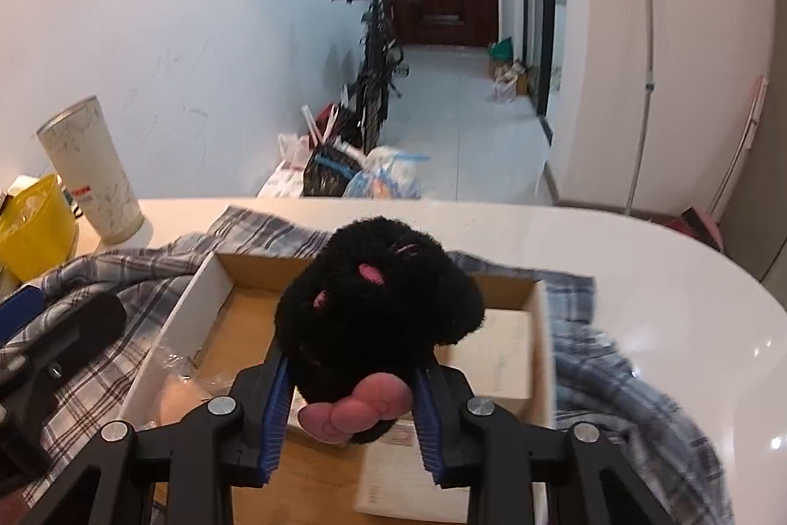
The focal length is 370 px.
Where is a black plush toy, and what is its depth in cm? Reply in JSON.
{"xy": [368, 311], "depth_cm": 9.5}
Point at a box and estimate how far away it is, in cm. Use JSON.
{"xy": [302, 518], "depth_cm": 16.2}
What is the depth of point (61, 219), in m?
0.371
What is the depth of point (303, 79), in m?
1.782
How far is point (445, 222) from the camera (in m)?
0.335
